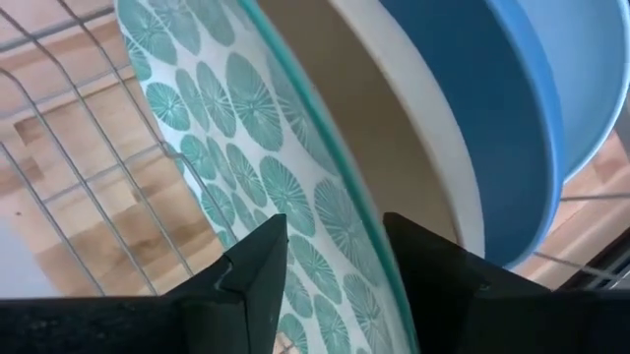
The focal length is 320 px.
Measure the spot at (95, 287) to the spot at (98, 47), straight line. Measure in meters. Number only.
0.179
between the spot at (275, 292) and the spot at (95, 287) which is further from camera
spot at (95, 287)
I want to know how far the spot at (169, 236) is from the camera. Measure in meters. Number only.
0.245
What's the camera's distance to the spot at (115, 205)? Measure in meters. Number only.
0.237
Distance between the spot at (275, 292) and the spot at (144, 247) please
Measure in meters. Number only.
0.195
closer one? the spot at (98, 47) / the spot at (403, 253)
spot at (403, 253)
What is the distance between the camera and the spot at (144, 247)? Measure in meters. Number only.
0.240
